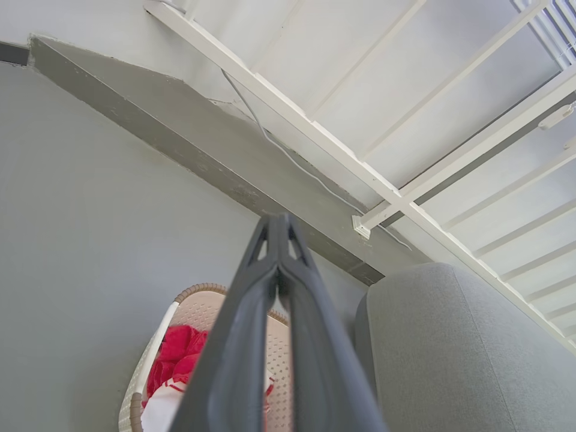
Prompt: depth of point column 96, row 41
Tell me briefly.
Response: 60.1 centimetres.

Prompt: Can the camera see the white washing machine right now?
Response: No.

